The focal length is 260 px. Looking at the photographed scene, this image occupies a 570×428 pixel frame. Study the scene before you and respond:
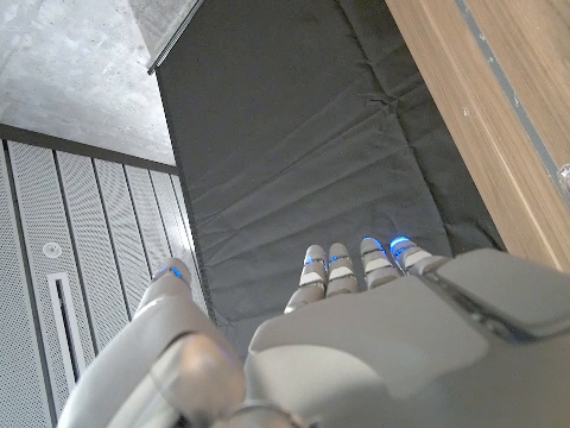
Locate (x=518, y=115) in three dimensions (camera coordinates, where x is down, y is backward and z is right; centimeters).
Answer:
(-9.4, -30.1, 24.3)

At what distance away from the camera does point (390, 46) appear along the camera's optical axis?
687mm

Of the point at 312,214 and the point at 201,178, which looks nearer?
the point at 312,214

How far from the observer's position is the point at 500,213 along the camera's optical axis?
1.539 feet

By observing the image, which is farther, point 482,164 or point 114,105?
point 114,105

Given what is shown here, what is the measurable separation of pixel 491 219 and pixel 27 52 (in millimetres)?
1605

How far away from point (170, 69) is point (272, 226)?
0.850 m

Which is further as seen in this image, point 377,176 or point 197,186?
point 197,186

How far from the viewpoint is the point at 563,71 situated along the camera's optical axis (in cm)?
22.0

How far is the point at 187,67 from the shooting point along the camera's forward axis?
3.635 feet

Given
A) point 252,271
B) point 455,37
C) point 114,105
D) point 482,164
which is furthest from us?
point 114,105

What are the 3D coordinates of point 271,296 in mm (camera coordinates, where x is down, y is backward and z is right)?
(244, -829, -47)

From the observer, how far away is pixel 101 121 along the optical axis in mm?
1431

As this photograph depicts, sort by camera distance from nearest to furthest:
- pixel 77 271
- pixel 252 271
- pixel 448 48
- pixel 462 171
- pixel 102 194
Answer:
pixel 448 48
pixel 462 171
pixel 252 271
pixel 77 271
pixel 102 194

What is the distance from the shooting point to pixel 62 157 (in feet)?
4.511

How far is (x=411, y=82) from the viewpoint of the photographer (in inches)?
26.08

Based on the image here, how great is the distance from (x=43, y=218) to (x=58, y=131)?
46.6 centimetres

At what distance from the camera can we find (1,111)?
1.128 m

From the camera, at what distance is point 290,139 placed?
82.7 centimetres

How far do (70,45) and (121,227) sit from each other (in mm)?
876

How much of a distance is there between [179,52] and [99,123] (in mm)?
678

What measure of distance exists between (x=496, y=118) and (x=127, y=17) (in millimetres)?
1278

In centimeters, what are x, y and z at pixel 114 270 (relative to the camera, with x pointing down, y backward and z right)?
(29.2, -139.5, -95.9)
